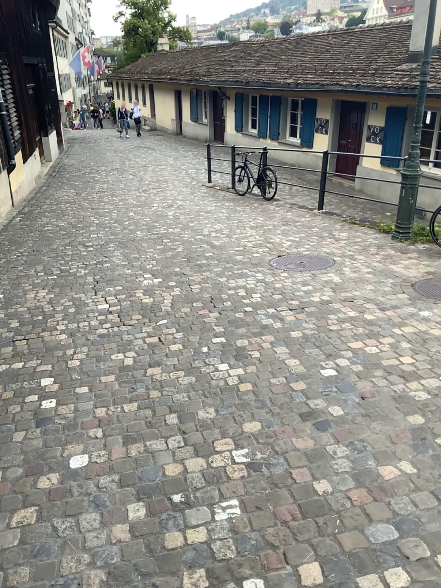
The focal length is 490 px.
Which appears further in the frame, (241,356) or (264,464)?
(241,356)

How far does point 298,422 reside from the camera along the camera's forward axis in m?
2.55

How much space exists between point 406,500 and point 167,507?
968 millimetres

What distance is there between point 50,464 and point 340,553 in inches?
54.1

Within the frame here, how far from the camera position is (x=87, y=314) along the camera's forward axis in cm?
419

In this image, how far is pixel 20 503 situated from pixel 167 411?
89cm

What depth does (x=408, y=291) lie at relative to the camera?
437 cm

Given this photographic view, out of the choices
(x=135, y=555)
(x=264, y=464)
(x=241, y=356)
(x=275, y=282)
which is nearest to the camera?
(x=135, y=555)

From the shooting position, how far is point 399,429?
7.93ft

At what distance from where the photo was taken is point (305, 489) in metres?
2.07

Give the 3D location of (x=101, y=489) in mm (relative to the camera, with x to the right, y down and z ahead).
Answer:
(-519, 884, 2137)

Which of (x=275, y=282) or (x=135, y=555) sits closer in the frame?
(x=135, y=555)

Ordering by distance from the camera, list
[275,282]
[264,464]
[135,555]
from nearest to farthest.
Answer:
[135,555]
[264,464]
[275,282]

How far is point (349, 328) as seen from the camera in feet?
12.1

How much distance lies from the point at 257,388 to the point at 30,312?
2340 millimetres

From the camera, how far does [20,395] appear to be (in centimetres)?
298

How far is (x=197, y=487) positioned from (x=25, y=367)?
176 cm

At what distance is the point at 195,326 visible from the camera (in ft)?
12.8

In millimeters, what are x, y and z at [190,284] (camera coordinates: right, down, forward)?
(-285, -27, 4812)

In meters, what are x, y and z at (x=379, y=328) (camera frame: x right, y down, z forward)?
(1.19, 0.31, 3.65)

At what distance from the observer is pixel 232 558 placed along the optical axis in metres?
1.75

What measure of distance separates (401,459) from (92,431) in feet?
5.06
